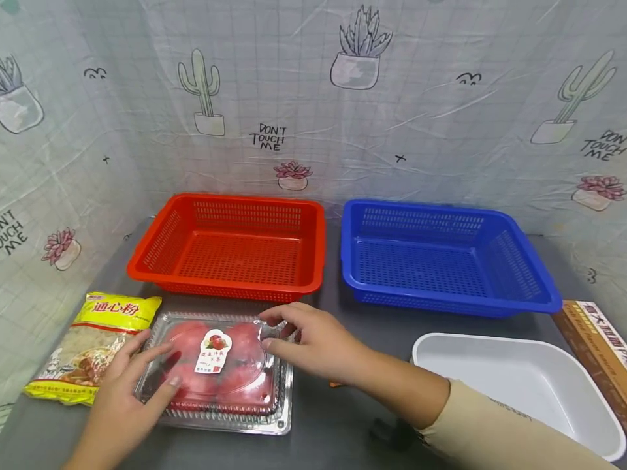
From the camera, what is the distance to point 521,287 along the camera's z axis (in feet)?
1.957

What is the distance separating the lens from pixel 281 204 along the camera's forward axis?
68.7cm

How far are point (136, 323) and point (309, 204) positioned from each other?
42.3cm

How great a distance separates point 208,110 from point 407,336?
1.930 feet

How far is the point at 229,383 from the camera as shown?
40.2 centimetres

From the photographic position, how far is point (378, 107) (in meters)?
0.560

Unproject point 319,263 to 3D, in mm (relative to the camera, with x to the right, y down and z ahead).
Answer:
(10, 56, 552)

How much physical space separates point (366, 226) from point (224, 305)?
1.223 feet

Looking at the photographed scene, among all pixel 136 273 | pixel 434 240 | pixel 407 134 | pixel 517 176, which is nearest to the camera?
pixel 136 273

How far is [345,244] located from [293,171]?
0.214 meters

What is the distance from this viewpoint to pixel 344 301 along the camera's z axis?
0.624 metres

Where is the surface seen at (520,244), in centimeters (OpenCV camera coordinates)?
(39.2, 2.1, 63.3)

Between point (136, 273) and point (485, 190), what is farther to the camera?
point (485, 190)

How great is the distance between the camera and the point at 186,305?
592 millimetres

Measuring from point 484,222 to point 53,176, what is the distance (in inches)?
32.72

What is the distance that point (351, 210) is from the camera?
68.3cm

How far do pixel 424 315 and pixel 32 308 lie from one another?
674mm

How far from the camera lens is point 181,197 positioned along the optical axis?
682mm

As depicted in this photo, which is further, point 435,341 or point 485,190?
point 485,190

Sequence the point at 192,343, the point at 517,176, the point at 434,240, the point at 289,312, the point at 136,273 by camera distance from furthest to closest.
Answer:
the point at 434,240, the point at 517,176, the point at 136,273, the point at 192,343, the point at 289,312

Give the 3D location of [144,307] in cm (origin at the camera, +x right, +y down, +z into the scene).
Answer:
(-31.2, 15.0, 53.6)

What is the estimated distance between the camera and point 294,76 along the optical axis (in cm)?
51.8

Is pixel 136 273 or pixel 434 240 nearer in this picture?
pixel 136 273
